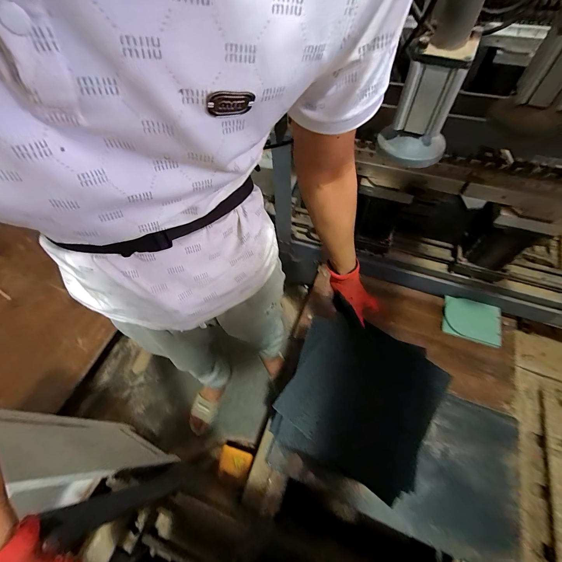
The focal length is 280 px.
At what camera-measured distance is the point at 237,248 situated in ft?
1.25

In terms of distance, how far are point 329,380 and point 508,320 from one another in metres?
0.80

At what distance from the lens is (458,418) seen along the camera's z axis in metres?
0.83

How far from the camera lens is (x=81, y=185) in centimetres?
19.6

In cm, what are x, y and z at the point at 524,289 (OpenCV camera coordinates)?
(78.2, 2.7, 89.1)

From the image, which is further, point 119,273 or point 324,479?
point 324,479

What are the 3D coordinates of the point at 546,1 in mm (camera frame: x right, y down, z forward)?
(541, -569, 565)

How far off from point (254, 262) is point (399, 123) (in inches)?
11.16

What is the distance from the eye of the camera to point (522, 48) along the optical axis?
1.02 metres

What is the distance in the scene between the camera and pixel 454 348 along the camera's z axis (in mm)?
925

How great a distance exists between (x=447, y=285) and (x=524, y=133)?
1.994 feet

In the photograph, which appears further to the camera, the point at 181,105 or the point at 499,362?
the point at 499,362

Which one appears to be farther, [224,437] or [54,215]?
[224,437]

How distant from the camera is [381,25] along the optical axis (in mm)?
192

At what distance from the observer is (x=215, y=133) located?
0.20m

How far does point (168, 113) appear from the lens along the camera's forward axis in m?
0.17

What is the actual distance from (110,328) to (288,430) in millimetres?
1104

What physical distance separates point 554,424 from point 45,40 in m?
1.50

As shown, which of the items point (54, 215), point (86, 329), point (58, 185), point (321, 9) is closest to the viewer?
point (321, 9)

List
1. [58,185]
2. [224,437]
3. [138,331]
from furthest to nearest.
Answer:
[224,437], [138,331], [58,185]

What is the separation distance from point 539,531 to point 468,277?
2.657 ft

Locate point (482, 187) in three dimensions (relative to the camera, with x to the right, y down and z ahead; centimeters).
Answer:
(49.4, -22.9, 68.0)

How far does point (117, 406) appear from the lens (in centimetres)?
125.1
